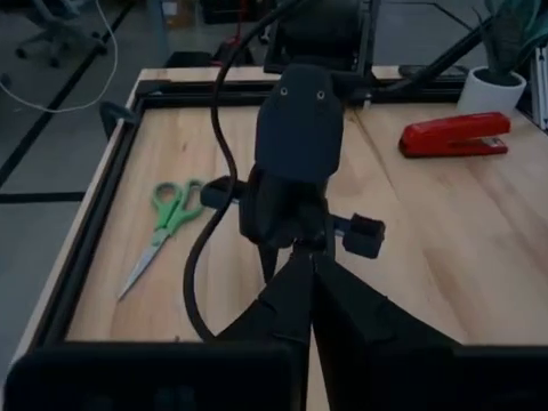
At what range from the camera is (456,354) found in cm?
3.6

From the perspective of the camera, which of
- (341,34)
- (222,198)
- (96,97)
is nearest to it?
(341,34)

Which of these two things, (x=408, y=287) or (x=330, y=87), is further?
(x=408, y=287)

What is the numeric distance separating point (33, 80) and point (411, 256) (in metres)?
3.12

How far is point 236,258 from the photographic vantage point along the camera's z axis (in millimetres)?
427

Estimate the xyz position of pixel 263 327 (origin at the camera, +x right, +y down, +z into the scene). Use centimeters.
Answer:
(-0.2, 2.1, 6.3)

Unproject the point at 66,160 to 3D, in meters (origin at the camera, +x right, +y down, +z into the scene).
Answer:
(-1.116, -0.243, 2.010)

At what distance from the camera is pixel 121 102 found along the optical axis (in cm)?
249.9

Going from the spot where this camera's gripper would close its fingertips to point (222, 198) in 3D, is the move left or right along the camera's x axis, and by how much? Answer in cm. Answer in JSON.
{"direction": "left", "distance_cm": 6.3}

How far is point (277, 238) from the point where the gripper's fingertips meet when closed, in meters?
0.18

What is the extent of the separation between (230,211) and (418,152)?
0.31 metres

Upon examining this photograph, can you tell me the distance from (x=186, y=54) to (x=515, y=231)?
6.969ft

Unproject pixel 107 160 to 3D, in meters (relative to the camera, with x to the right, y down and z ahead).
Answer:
(-0.243, -0.066, 0.545)

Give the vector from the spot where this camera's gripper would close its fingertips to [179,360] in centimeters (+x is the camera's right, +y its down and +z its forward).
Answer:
(-2.2, -0.6, -7.5)

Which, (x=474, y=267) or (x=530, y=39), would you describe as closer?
(x=474, y=267)

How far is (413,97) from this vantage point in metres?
0.72

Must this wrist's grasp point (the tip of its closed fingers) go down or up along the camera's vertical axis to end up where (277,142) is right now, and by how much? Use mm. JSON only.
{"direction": "up", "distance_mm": 62}

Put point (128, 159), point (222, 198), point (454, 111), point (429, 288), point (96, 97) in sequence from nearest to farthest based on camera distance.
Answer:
point (222, 198) < point (429, 288) < point (128, 159) < point (454, 111) < point (96, 97)

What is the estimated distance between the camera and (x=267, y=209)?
0.925 feet

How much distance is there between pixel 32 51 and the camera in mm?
3085

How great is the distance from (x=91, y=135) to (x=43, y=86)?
84.7cm

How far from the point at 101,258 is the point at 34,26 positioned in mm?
3779

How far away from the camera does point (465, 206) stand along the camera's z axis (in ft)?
1.65

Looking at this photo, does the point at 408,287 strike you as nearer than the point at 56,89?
Yes

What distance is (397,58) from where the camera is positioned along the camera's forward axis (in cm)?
273.6

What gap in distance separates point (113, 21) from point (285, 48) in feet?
13.77

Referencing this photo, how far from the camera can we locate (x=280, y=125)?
0.805ft
